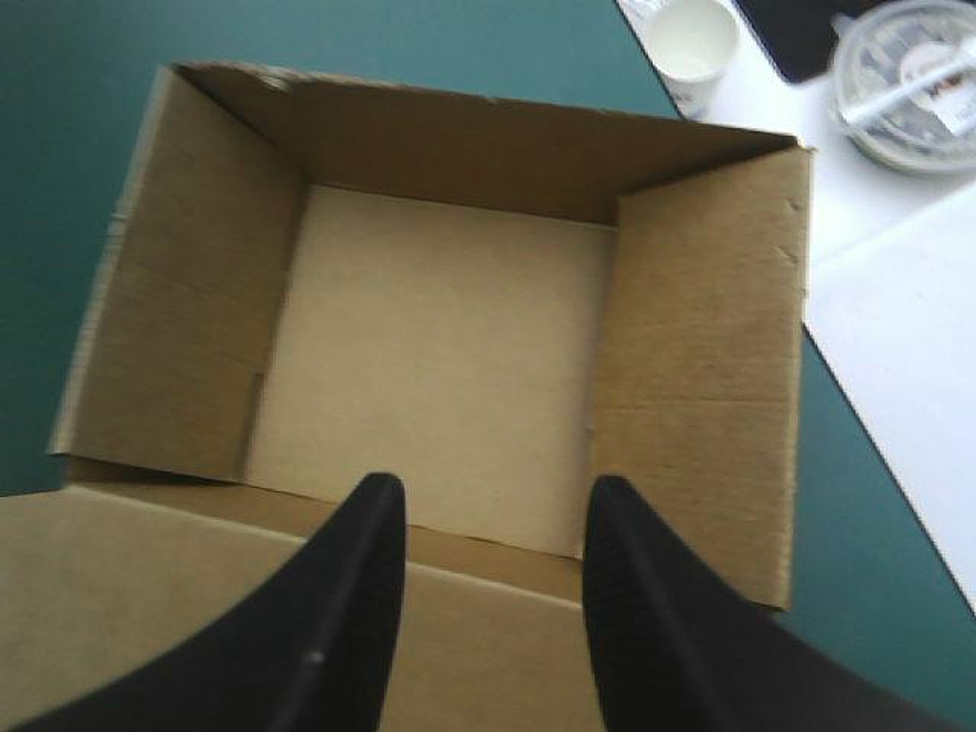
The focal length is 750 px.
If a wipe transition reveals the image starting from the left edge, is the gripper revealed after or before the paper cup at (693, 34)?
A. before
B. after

A.

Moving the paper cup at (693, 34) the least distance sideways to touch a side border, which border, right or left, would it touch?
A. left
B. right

B.

